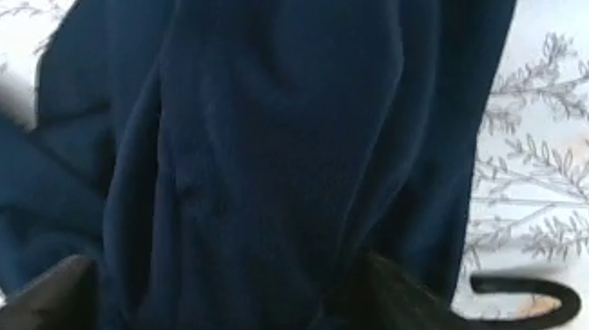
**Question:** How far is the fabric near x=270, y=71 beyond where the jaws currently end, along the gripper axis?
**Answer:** Close to 23 millimetres.

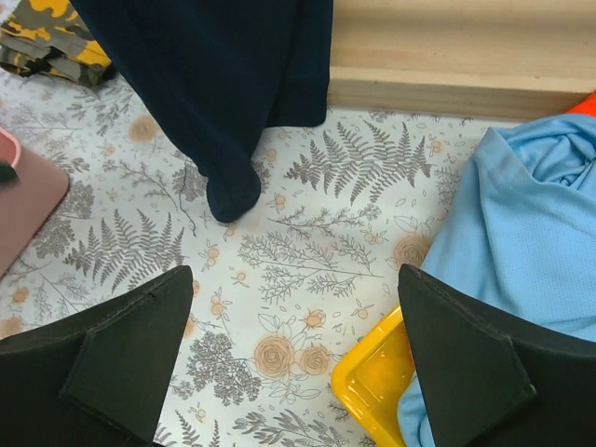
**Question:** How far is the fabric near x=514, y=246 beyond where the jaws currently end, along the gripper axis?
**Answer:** Close to 76 millimetres.

